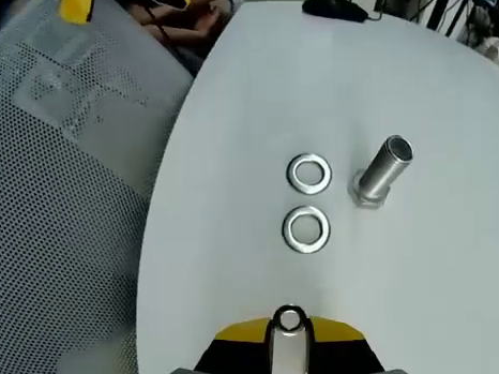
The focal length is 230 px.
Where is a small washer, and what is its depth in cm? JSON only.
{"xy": [305, 158], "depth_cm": 18.5}
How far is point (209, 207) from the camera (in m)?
0.179
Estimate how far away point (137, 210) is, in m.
0.201
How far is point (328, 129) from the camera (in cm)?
19.4
